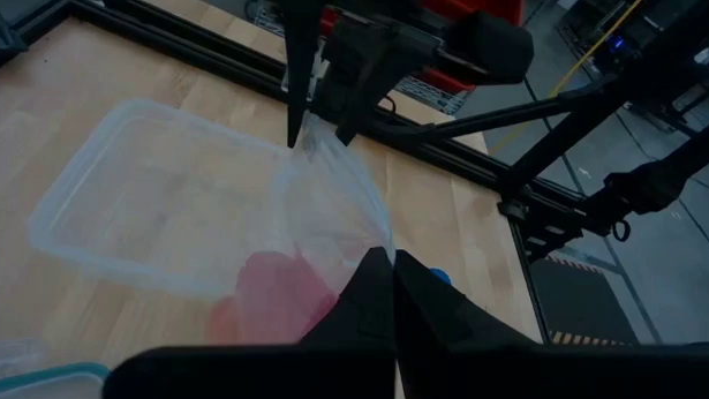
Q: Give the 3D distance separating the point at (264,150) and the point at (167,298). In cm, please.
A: 22.7 cm
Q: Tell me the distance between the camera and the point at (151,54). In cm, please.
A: 51.2 cm
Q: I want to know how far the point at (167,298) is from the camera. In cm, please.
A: 33.4 cm
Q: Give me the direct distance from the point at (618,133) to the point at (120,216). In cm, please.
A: 480.1 cm
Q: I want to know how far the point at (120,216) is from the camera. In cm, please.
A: 35.9 cm
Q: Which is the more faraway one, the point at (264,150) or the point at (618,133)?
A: the point at (618,133)
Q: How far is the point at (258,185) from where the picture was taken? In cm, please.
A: 45.6 cm
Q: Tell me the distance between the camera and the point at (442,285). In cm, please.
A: 8.0 cm
